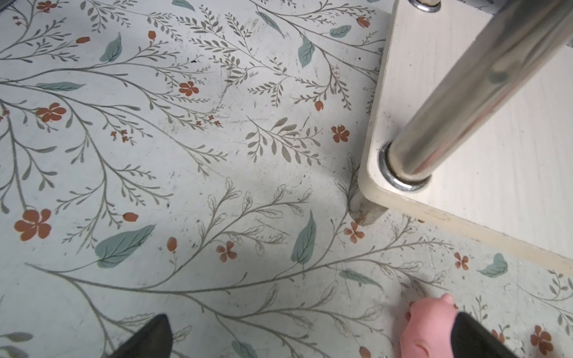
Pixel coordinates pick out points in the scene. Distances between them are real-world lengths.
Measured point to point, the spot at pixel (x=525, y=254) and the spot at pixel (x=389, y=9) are 286 millimetres apart.
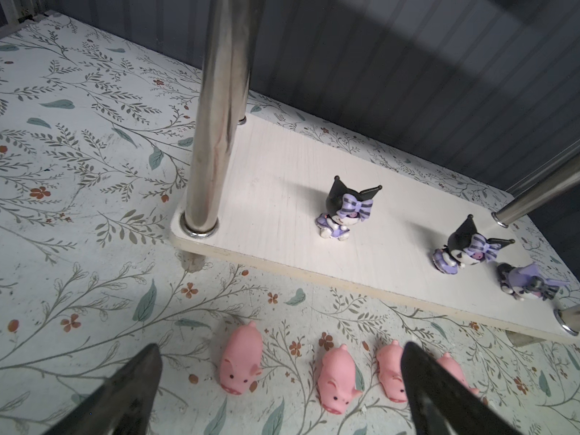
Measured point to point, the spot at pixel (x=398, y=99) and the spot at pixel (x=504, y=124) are 274 millimetres apart.
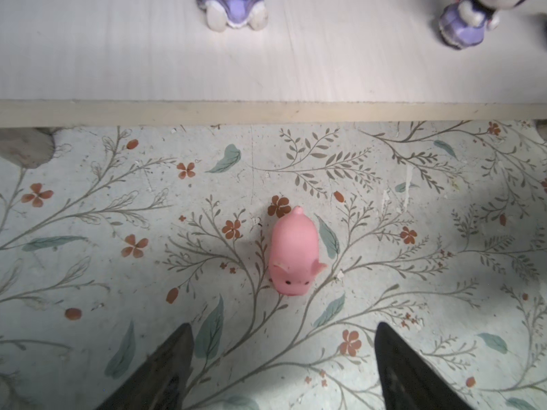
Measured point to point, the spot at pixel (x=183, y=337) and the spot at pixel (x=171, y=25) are 129 millimetres apart.
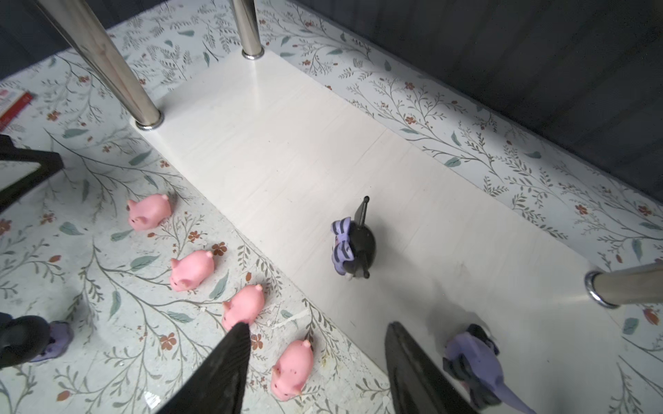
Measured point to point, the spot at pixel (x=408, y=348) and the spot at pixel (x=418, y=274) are 145 millimetres apart.
